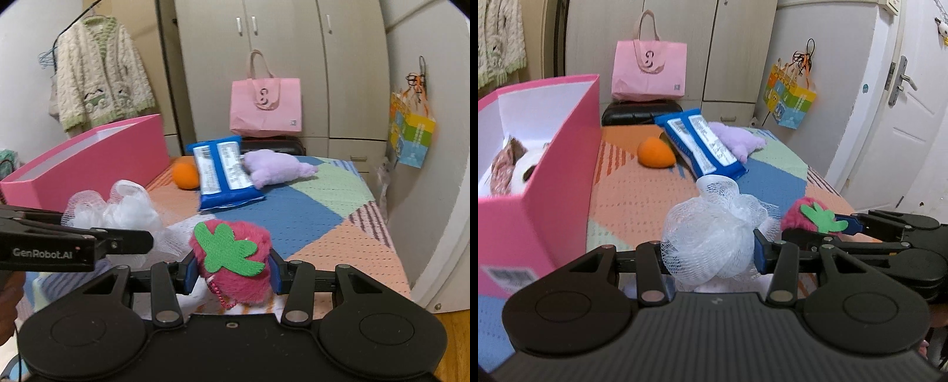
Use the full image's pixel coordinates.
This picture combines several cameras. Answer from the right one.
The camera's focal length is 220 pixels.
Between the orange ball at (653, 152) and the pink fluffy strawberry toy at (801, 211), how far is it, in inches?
The distance is about 7.6 in.
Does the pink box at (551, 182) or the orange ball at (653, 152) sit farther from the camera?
I'd go with the orange ball.
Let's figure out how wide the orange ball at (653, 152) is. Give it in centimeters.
About 4.9 cm.
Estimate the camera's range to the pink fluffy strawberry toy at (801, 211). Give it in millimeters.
That's 174 mm.
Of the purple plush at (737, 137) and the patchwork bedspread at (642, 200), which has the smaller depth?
The patchwork bedspread is the nearer one.
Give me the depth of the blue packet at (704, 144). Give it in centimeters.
29.6 cm or so.
